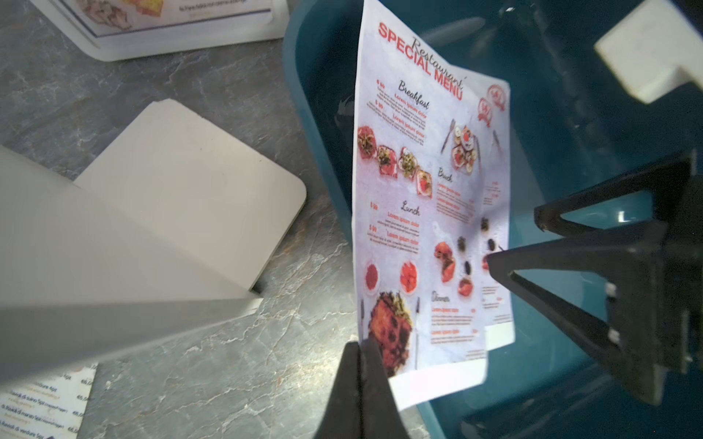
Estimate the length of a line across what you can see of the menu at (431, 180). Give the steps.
Real span ≈ 21.2 cm
Edges: (429, 46), (435, 397)
Span in pixels = √((435 − 429)² + (397 − 46)²) = 351 px
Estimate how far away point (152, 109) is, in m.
0.202
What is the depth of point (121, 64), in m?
0.215
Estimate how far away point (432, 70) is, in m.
0.172
